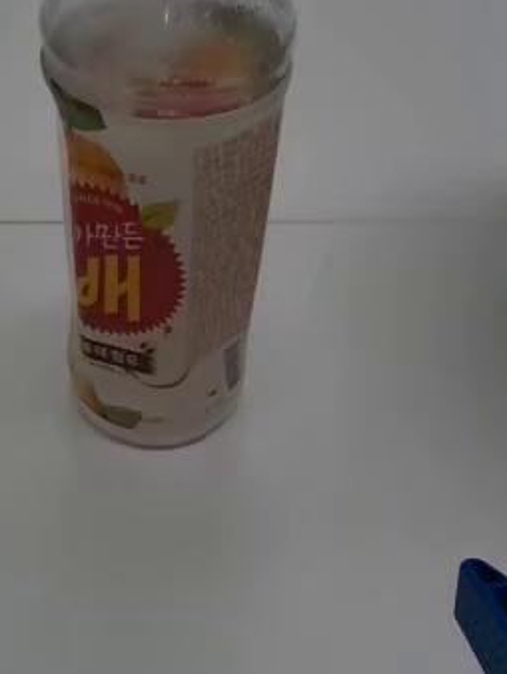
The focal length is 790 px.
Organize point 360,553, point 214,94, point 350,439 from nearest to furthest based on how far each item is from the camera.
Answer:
point 214,94, point 360,553, point 350,439

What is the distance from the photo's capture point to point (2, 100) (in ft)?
1.461

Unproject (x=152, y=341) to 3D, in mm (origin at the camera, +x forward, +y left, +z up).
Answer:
(253, 33, -2)

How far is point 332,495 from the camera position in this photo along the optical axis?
29.0 cm

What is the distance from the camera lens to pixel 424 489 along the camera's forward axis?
11.69 inches

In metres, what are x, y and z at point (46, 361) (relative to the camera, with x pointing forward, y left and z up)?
(0.317, 0.085, -0.010)

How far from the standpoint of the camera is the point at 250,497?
0.285m

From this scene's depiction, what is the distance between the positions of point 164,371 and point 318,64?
12.15 inches

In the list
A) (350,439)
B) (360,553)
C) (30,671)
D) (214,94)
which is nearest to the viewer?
(214,94)

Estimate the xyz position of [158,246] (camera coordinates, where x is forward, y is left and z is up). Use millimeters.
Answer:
(224, 27, 26)

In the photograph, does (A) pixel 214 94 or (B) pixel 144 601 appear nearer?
(A) pixel 214 94

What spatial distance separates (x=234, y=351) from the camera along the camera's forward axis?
280 millimetres

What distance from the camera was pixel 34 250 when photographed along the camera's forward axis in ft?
1.190

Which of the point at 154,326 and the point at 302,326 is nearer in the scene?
the point at 154,326

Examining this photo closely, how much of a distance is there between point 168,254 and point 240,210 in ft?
0.080

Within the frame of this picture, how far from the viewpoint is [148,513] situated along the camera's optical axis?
0.902 feet

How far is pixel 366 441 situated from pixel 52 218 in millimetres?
187

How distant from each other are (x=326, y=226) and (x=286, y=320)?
7.0 cm

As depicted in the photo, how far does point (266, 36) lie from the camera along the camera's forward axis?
196 mm

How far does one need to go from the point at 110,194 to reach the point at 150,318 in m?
0.046

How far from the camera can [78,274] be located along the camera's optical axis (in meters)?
0.243

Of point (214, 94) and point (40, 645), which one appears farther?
point (40, 645)

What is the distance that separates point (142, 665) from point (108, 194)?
0.144m
